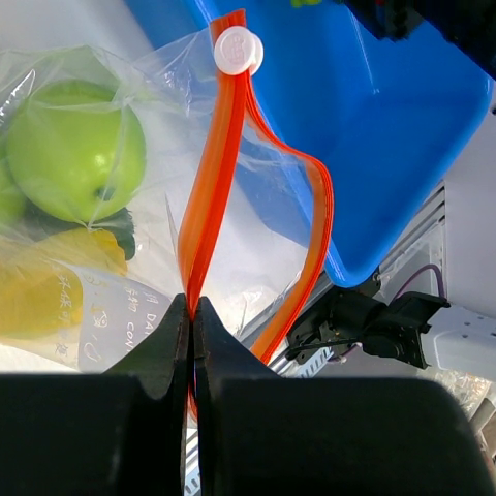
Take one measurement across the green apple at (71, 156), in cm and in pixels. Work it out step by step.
Actual size ≈ 7.4 cm
Edges: (32, 201), (116, 106)
Size in the image = √((116 - 32)² + (201 - 106)²) = 127 px
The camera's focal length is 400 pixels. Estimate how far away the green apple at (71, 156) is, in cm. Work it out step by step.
Depth = focal length · actual size / size in the image = 400 · 7.4 / 127 = 23.3 cm
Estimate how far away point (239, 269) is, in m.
0.468
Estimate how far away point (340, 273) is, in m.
0.365
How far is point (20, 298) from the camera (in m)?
0.232
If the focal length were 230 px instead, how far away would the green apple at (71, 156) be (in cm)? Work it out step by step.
Depth = focal length · actual size / size in the image = 230 · 7.4 / 127 = 13.4 cm
